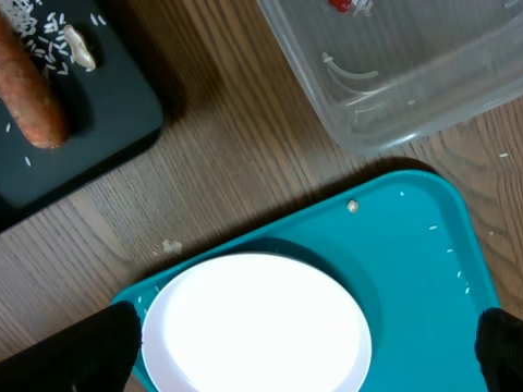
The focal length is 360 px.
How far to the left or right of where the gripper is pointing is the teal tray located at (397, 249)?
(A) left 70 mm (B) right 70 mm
B

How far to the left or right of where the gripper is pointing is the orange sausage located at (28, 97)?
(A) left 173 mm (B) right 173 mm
A

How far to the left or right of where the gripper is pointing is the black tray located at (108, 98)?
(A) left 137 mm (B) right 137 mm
A

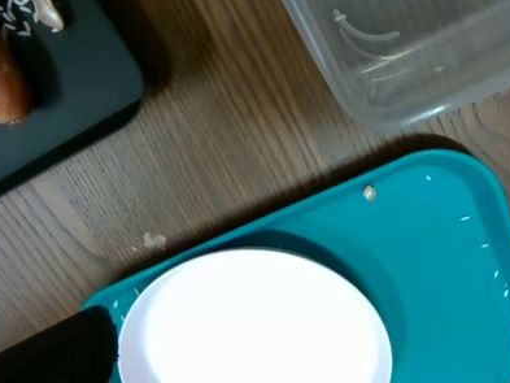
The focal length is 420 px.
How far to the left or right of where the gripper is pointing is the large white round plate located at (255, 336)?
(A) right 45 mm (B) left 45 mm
B

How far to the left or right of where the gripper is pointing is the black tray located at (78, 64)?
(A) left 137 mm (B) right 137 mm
A

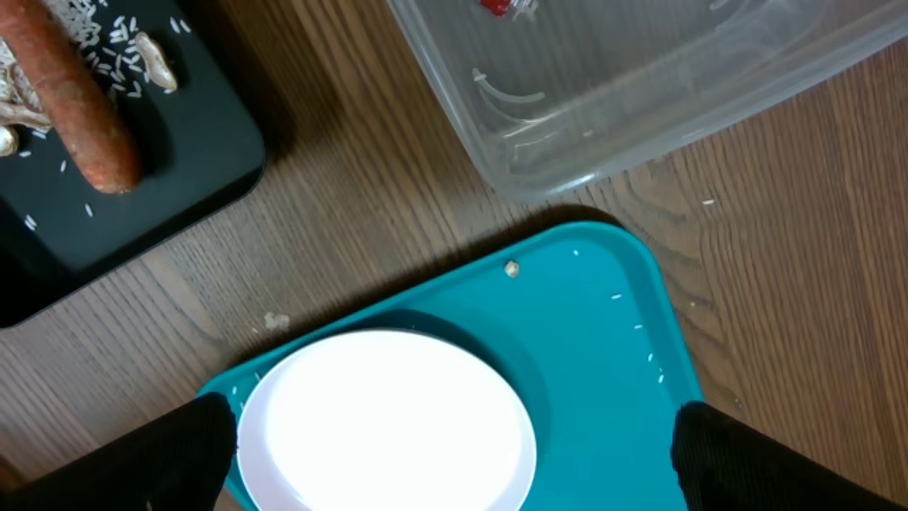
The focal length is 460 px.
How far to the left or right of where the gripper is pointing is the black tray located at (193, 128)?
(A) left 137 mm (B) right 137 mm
A

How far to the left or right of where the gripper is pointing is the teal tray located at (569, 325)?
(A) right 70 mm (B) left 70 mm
A

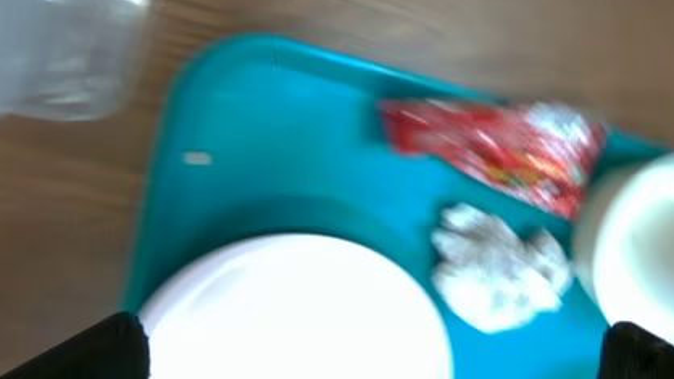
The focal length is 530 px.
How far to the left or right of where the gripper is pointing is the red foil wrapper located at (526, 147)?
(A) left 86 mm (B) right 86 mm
B

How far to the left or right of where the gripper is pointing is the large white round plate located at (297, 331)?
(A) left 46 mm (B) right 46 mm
A

